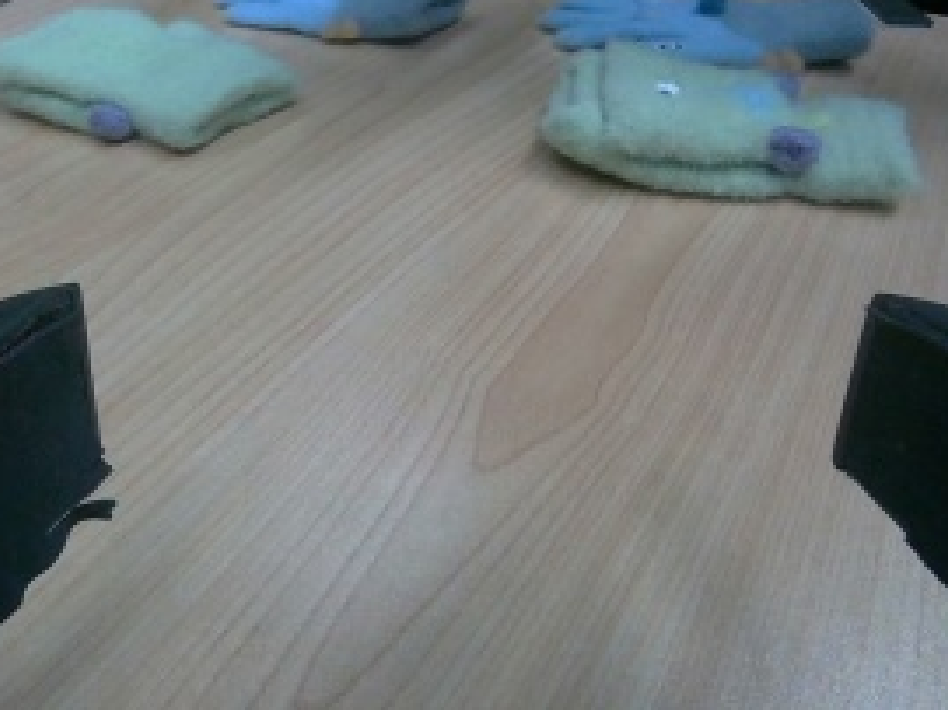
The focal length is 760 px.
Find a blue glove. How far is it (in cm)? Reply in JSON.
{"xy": [718, 29], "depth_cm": 32.7}
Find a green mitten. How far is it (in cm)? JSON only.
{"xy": [697, 127], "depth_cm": 23.6}
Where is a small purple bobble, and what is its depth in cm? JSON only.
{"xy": [795, 145], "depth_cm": 23.1}
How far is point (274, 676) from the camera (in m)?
0.124
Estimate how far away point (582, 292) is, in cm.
20.4
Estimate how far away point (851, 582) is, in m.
0.137
